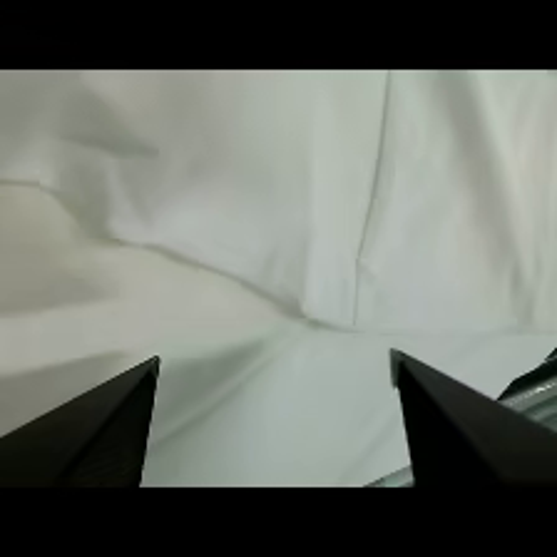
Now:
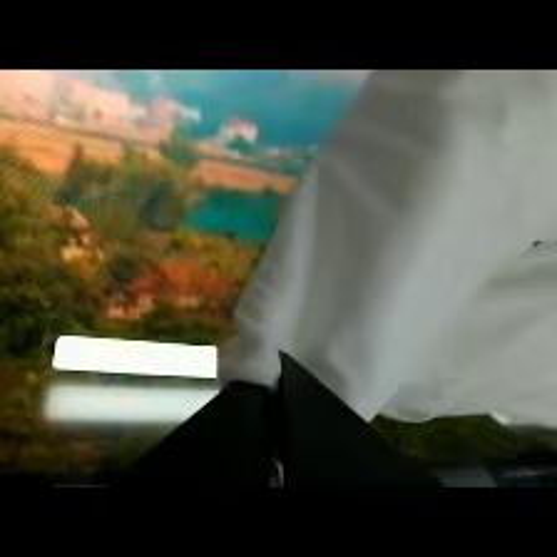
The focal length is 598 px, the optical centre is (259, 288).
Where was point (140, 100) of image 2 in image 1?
out of view
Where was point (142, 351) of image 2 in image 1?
out of view
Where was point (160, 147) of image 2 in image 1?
out of view
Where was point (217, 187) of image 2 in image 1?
out of view
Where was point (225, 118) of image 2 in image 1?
out of view
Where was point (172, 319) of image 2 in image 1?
out of view
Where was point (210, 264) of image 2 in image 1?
out of view
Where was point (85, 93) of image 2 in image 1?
out of view
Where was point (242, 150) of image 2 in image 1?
out of view
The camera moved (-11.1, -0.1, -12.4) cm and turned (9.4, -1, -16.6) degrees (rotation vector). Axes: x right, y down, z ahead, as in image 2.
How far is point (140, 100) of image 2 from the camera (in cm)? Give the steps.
In image 1: out of view, so can't triangulate
Estimated depth ≈ 21.0 cm
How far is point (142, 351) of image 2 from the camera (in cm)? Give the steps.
In image 1: out of view, so can't triangulate
Estimated depth ≈ 25.6 cm
